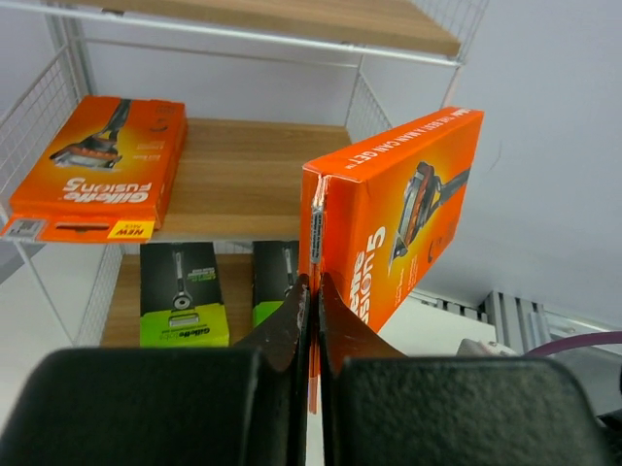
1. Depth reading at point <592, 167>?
about 48.7 centimeters
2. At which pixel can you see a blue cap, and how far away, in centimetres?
I can't see the blue cap here.
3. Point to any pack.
<408, 209>
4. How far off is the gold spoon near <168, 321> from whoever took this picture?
I don't see a gold spoon.
